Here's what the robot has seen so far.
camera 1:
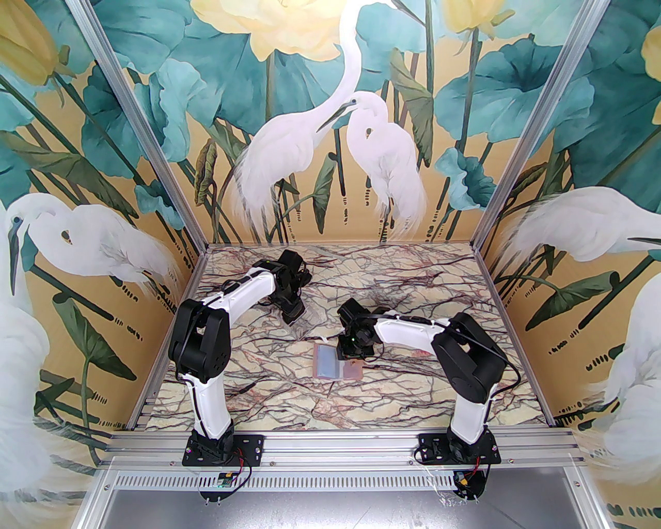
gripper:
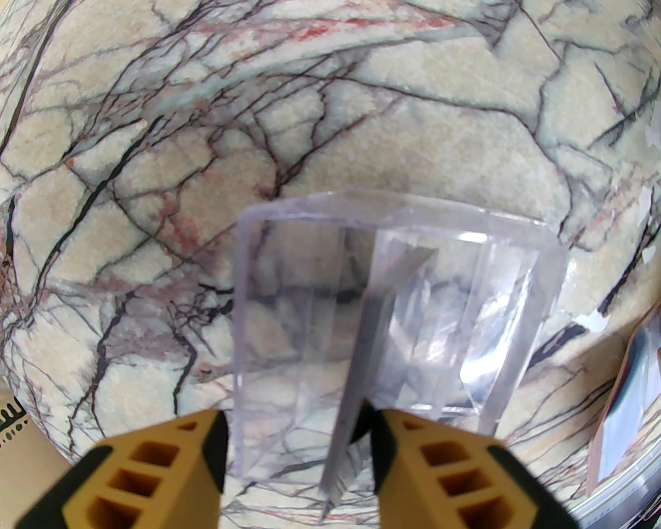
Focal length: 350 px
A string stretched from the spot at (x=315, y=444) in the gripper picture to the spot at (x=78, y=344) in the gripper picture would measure seven inches.
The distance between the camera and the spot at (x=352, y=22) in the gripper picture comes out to five inches.
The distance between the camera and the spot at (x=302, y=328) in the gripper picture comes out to six inches.
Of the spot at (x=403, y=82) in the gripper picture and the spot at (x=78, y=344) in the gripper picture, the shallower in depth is the spot at (x=403, y=82) in the gripper picture.
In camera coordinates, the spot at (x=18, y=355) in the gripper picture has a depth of nine inches.
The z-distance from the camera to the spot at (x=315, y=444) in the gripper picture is seven inches.
